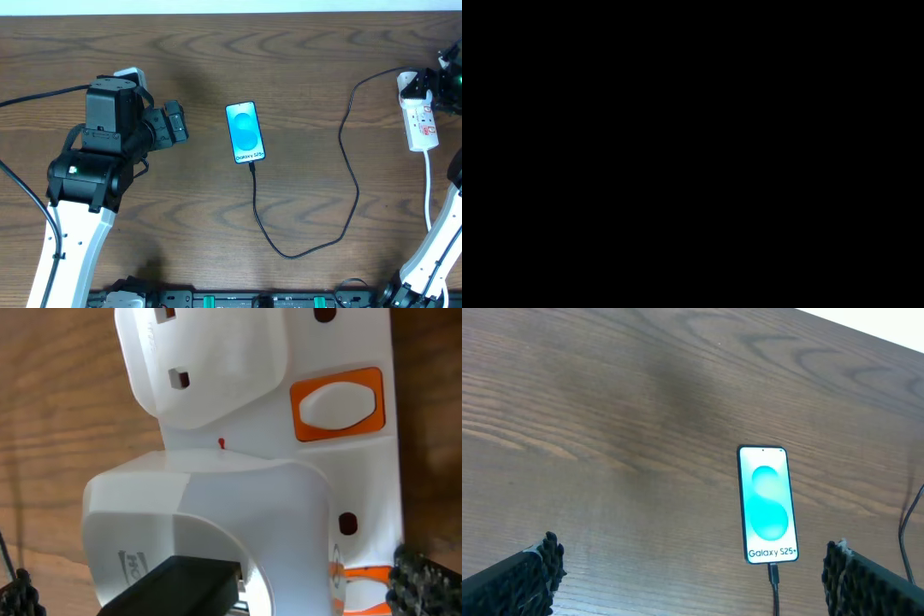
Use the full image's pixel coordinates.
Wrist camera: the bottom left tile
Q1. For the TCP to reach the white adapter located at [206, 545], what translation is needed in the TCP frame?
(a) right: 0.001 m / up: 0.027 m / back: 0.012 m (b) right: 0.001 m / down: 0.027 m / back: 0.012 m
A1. a

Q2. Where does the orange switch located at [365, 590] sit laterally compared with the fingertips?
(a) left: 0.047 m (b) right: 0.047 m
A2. b

